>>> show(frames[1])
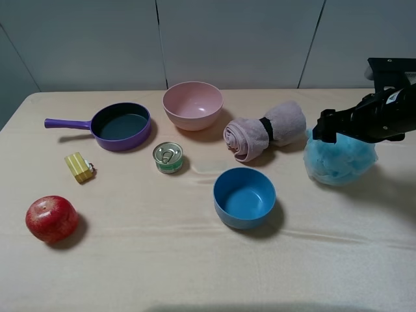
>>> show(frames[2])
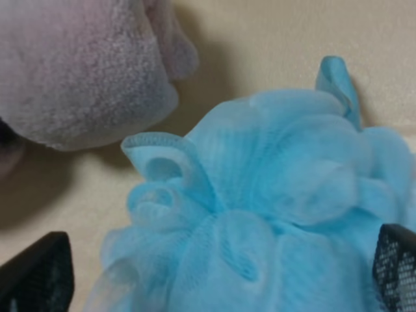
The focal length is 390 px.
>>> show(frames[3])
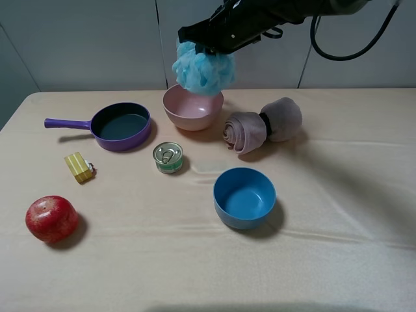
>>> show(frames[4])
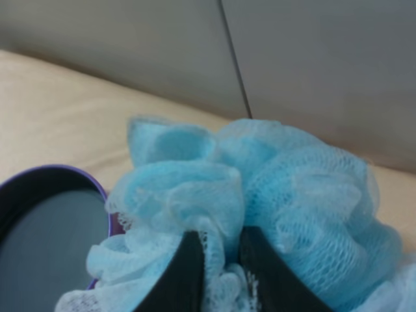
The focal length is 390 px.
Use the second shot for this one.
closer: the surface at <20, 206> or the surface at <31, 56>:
The surface at <31, 56>.
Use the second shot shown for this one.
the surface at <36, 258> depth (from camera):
93 millimetres.
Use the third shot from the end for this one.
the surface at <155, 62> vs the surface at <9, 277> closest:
The surface at <9, 277>.
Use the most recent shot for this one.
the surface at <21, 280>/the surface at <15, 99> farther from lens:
The surface at <15, 99>.
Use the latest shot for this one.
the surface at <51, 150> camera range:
410 millimetres.
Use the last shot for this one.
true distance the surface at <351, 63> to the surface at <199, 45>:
128 millimetres.
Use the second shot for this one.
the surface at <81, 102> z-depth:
174 millimetres.
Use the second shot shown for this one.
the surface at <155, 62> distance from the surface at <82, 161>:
97 millimetres.
